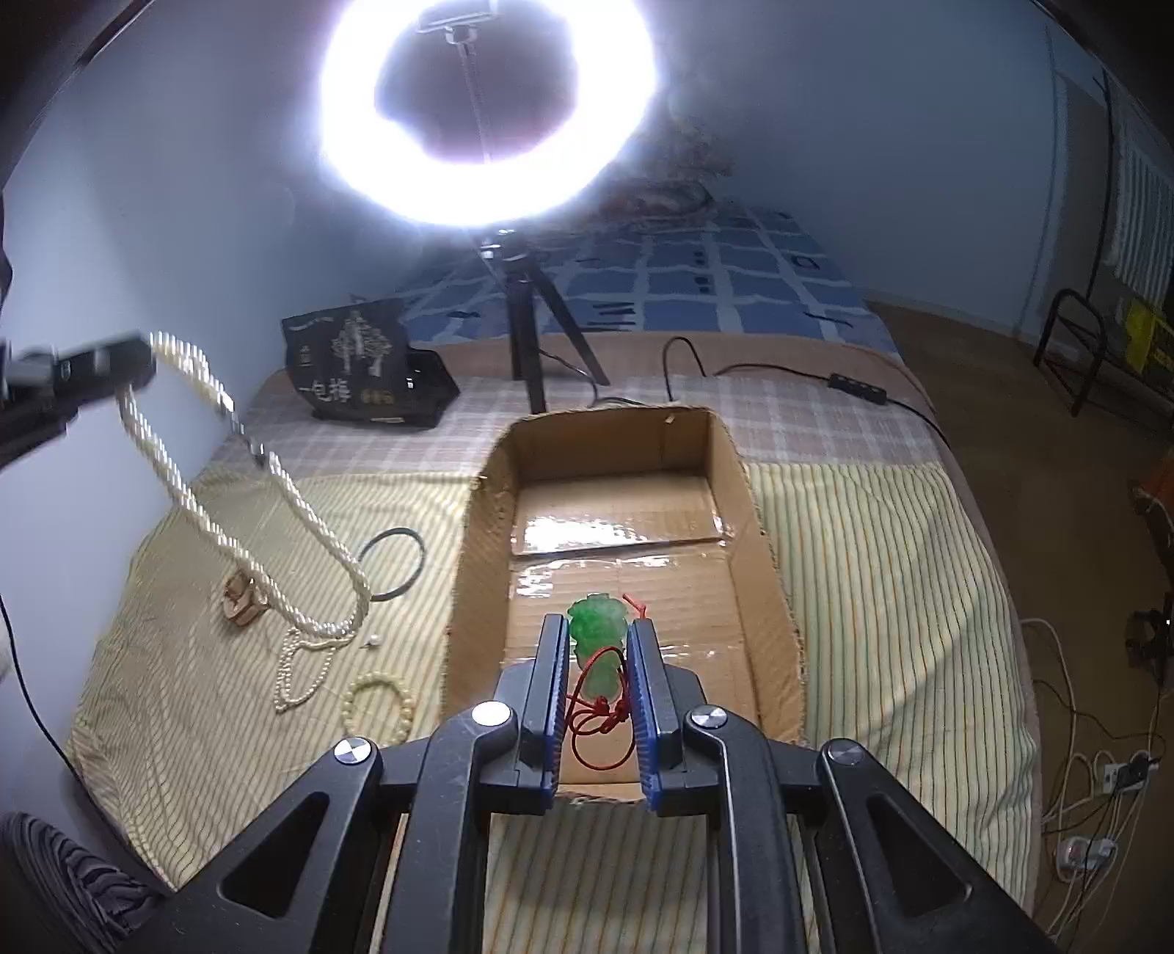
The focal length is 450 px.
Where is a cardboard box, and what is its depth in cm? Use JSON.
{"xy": [637, 501], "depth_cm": 34.9}
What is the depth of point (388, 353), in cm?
41.5
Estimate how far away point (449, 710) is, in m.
0.202
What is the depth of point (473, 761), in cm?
6.5
